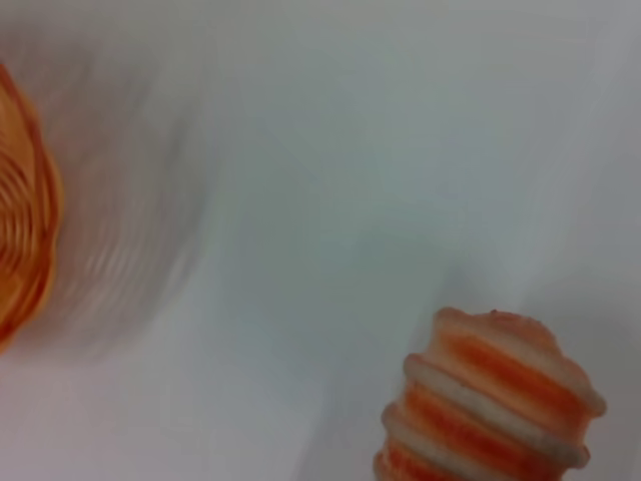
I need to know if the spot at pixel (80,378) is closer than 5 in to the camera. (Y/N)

N

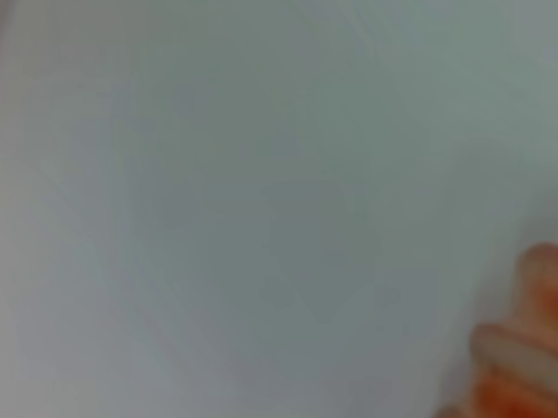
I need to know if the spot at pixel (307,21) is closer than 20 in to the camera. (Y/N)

Y

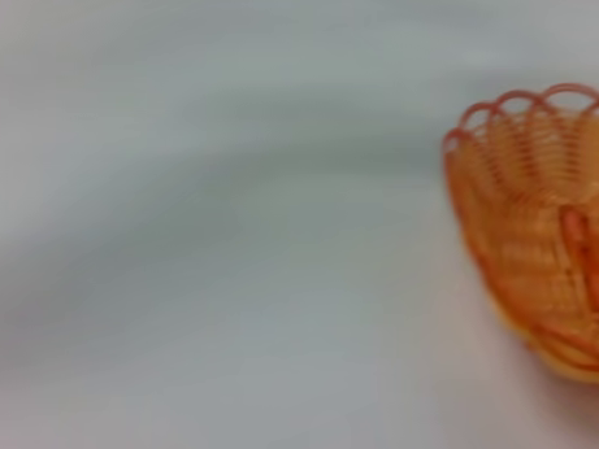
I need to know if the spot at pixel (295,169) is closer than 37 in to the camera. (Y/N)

Y

